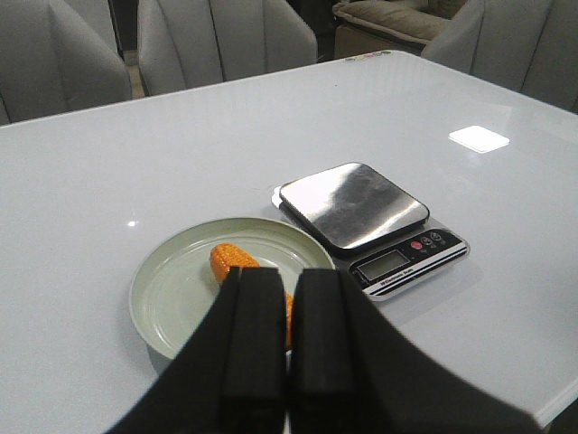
[INFO] camera range to the spot at (327, 139): 73.2 cm
[INFO] greater camera distance (the spot at (244, 210), the spot at (204, 32)): the spot at (204, 32)
[INFO] distance from camera to the spot at (463, 146): 71.9 cm
[INFO] camera range to the spot at (94, 329): 41.2 cm
